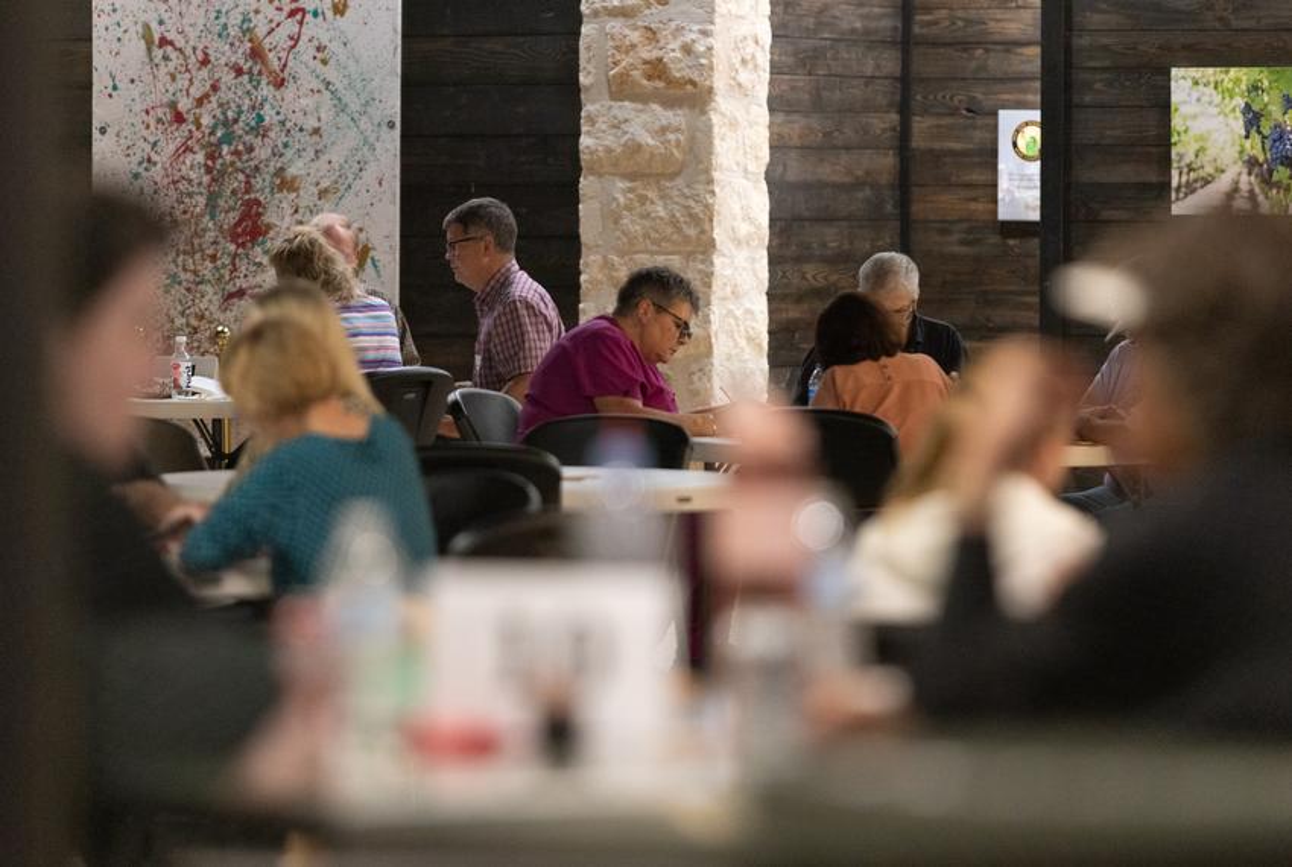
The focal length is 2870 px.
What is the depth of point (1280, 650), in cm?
410.2
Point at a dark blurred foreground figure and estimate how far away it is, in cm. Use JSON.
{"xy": [117, 575], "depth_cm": 389.6}
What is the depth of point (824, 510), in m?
4.14
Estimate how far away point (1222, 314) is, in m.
4.13
